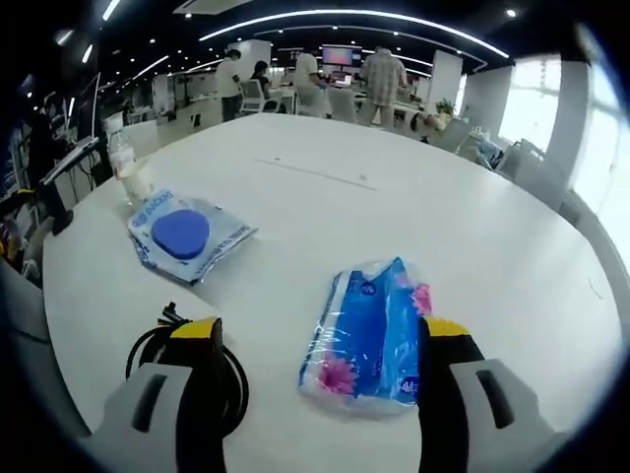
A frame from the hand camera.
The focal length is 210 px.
How far from the camera would you say the blue disc at (182, 236) is? Roughly is fine.
=> 23 centimetres
The blue disc at (182, 236) is how far from the white table at (394, 207)? Roughly is fine.
=> 33 centimetres
Report the point-to-point distance between the surface at (424, 94) and the surface at (283, 74). Roughly is fine.
=> 357 centimetres
From the surface at (406, 198), how far is the blue tissue pack at (369, 334)? Roughly is fine.
=> 29 centimetres
Check: the surface at (424, 94) nearer than 160 centimetres to camera? Answer yes or no.
=> No
